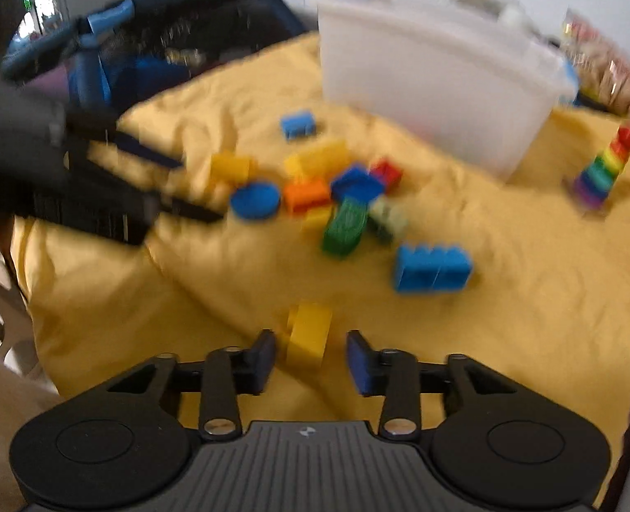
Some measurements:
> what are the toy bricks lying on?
They're lying on a wrinkled yellow cloth.
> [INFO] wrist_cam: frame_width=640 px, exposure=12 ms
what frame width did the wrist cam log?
It logged a frame width of 640 px.
> What's the range from the camera to the small yellow brick near (309,337)?
Approx. 15.5 cm
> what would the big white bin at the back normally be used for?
It's normally used for storing or carrying things.
> What depth does the camera see the blue disc near (254,200) at?
Approx. 20.9 cm
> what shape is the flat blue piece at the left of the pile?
It's round, like a disc.
